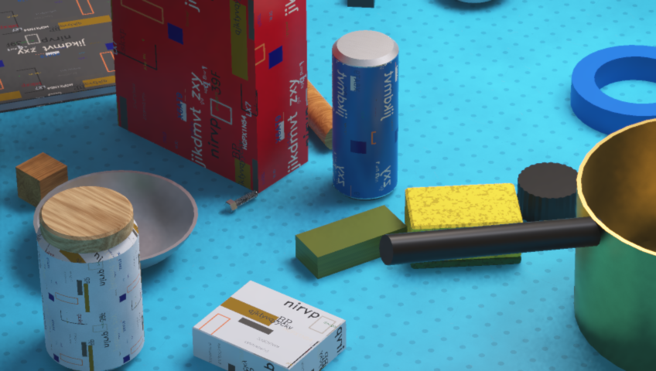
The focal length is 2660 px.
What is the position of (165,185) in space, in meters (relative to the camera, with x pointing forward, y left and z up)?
(2.129, 0.130, 0.000)

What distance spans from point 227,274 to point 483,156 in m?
0.266

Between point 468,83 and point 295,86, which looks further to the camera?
point 468,83

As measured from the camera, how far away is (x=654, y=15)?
7.876 ft

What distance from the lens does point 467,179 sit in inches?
85.95

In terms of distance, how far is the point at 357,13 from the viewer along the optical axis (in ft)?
7.895

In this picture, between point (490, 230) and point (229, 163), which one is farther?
point (229, 163)

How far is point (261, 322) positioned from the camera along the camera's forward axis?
1.979 meters

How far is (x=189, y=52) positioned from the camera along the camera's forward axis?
2146 millimetres

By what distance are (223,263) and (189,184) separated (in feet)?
0.380

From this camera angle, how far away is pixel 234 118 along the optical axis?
2.145 meters

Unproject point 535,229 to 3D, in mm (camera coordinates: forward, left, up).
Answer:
(1910, -149, -32)

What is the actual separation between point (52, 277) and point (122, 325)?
6.5 centimetres

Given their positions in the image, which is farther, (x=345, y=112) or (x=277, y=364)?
(x=345, y=112)

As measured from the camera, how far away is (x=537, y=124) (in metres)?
2.252

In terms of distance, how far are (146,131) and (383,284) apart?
283mm

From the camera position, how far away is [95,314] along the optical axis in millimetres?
1938
